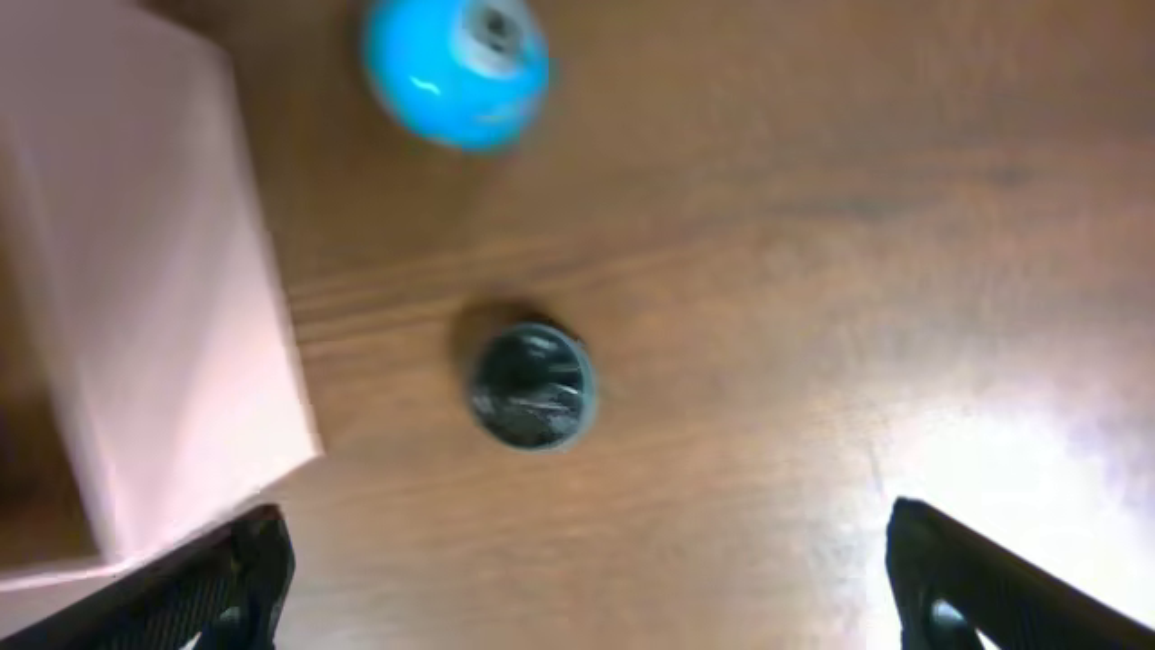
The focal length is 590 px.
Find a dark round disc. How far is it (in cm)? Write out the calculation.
Location: (533, 383)
Opposite edges: (532, 320), (532, 450)
Apparent size = 450 − 320 = 130 px
True size ≈ 5.2 cm
Distance = focal length × true size / apparent size = 590 × 5.2 / 130 = 23.6 cm
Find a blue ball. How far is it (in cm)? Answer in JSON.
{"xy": [457, 67], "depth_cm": 18.6}
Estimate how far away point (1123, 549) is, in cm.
23.2
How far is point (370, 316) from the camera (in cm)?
26.1
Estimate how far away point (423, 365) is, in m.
0.260
